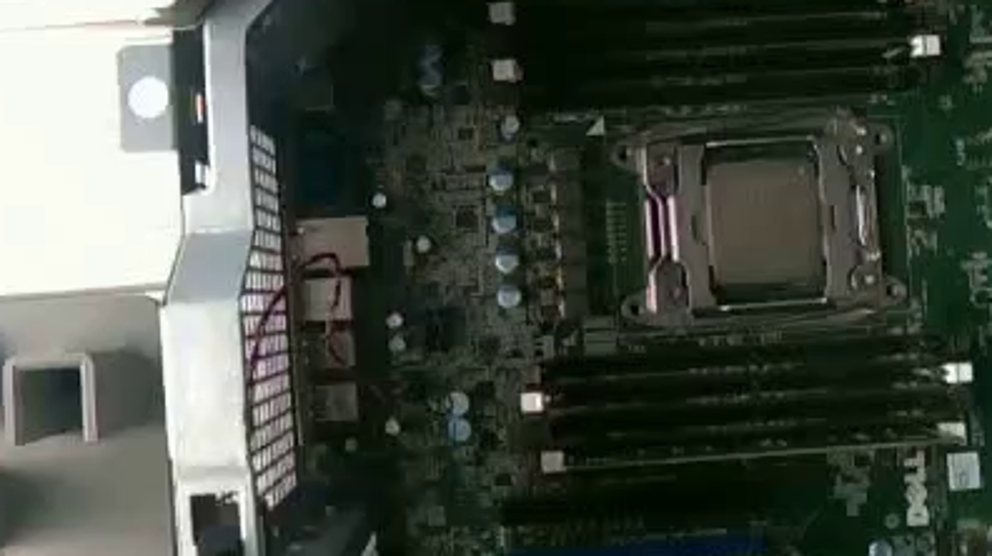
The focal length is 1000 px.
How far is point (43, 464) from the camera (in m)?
0.364
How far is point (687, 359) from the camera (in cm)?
35.5
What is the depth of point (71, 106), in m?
0.374
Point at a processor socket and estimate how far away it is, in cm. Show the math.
Pixel: (762, 214)
Endpoints: (648, 226), (875, 209)
Size in pixels = sqrt((875 - 648)^2 + (226 - 209)^2) = 228 px
Actual size ≈ 8.2 cm
Depth = focal length * actual size / size in pixels = 1000 * 8.2 / 228 = 36.0 cm
